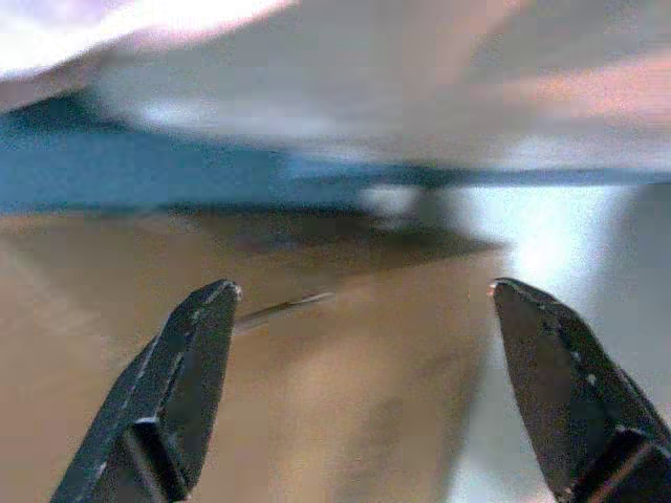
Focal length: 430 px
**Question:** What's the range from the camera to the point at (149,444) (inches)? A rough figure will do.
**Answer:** 3 in

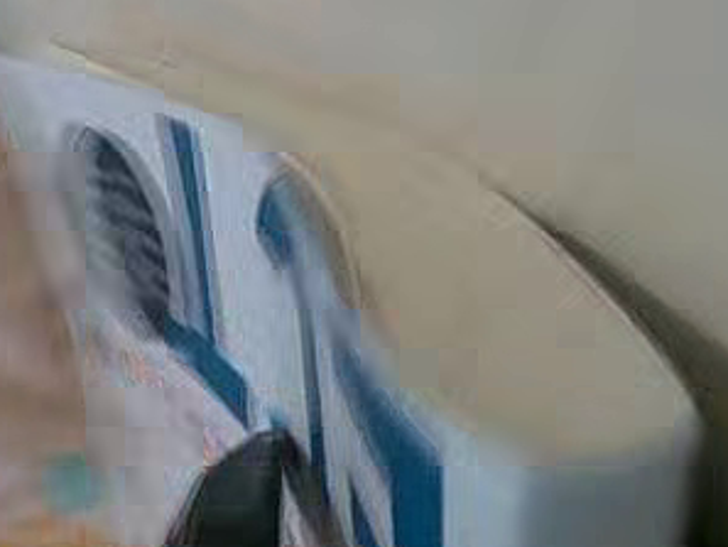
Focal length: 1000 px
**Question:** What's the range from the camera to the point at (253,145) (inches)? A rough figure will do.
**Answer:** 4 in

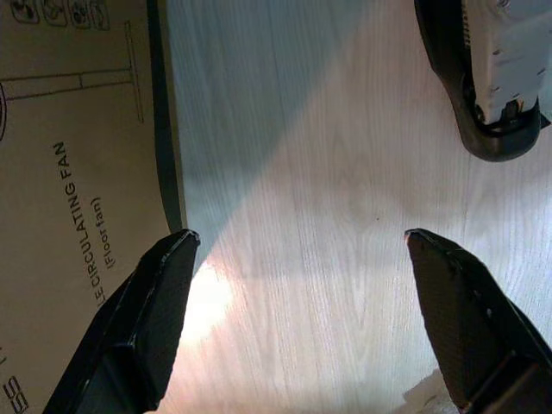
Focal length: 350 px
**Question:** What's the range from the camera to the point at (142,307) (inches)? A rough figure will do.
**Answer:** 3 in

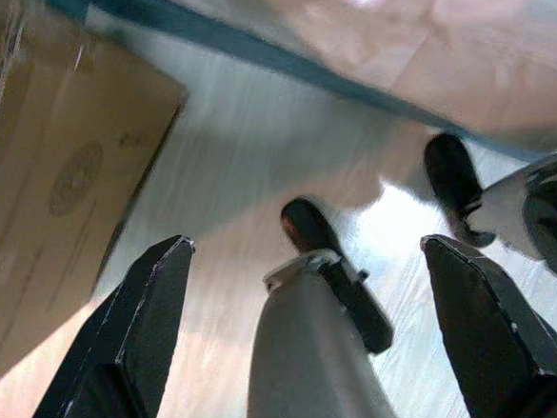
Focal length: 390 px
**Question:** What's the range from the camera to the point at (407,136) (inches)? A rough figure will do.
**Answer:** 23 in

